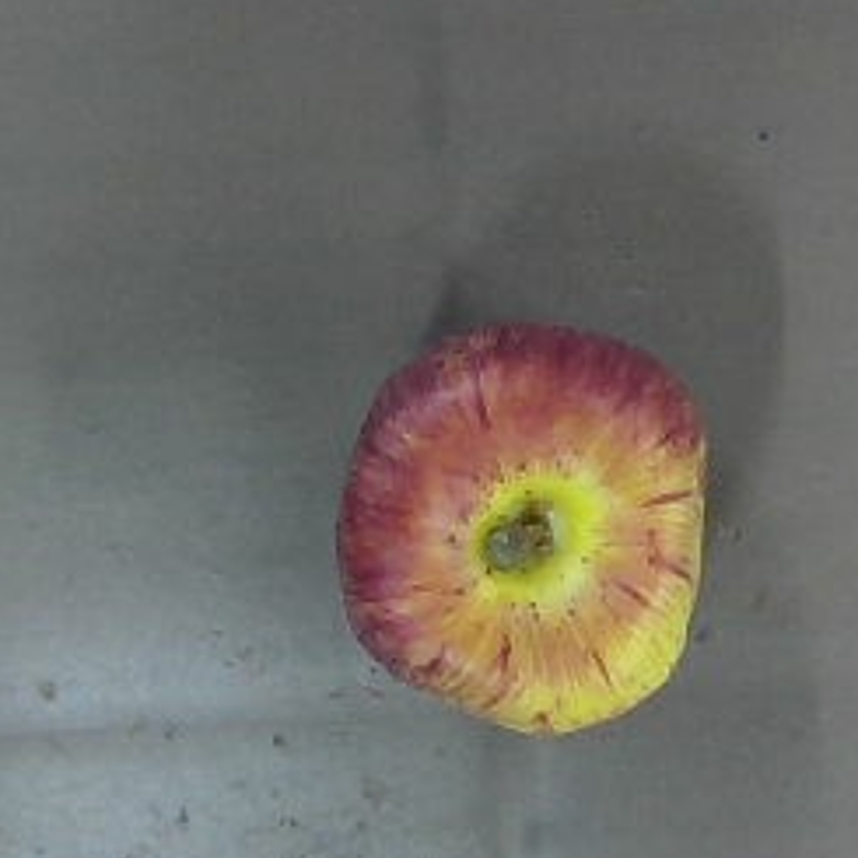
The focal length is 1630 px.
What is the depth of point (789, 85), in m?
0.314
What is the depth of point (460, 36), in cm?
31.4
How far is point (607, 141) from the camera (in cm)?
31.5
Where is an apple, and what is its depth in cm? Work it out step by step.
Pixel: (523, 499)
Edge pixels: (484, 716), (562, 328)
Span in pixels = sqrt((562 - 484)**2 + (716 - 328)**2) = 396 px
Real span ~ 6.5 cm
Depth = focal length * real span / span in pixels = 1630 * 6.5 / 396 = 26.8 cm
